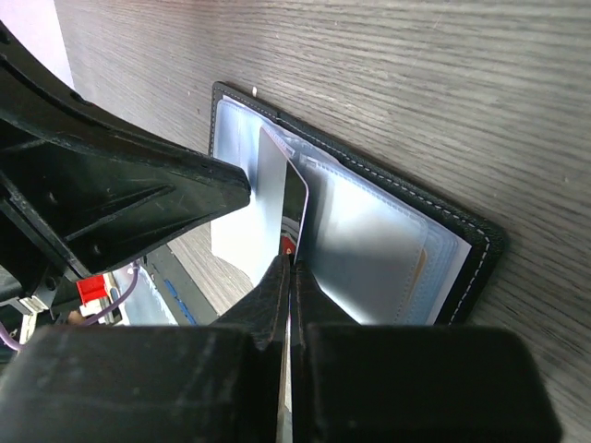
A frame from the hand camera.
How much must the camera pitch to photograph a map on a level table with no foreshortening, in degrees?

57 deg

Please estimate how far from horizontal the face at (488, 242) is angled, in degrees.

21 deg

